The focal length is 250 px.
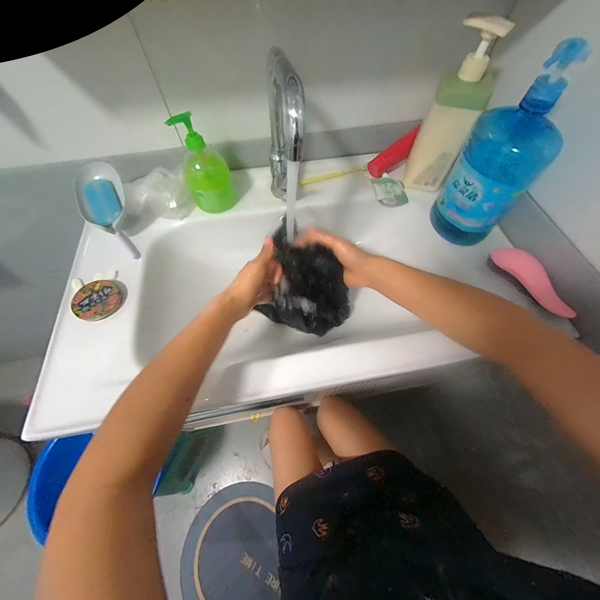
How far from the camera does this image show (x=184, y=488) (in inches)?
35.11

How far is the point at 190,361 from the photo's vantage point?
0.28 meters

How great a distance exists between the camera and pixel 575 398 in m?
0.23

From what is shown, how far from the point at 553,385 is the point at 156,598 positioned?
0.37 metres

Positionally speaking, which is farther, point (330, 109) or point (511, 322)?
point (330, 109)

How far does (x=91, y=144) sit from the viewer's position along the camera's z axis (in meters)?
0.46

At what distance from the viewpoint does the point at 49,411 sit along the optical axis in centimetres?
34.0

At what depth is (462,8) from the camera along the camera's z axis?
1.260 ft

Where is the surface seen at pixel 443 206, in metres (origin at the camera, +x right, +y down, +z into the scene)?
(0.257, -0.168, 0.453)

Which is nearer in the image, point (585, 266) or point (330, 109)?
point (585, 266)

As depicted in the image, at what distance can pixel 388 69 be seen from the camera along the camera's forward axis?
1.508ft

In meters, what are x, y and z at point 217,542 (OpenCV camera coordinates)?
(-0.278, 0.818, 0.854)

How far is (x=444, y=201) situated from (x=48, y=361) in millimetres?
683

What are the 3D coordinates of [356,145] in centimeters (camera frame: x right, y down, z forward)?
(12.4, -34.3, 56.0)

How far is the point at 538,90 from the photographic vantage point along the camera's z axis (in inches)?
11.71

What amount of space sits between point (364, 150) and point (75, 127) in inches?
21.70

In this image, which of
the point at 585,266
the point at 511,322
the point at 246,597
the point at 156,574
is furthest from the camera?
the point at 246,597

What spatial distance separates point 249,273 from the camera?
35.5 cm

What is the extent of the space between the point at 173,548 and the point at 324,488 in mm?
670

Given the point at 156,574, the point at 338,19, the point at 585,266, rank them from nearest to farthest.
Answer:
the point at 156,574 → the point at 585,266 → the point at 338,19

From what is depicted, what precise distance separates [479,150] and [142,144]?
57.6cm

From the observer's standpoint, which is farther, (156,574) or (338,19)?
(338,19)

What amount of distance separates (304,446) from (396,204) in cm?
59.2
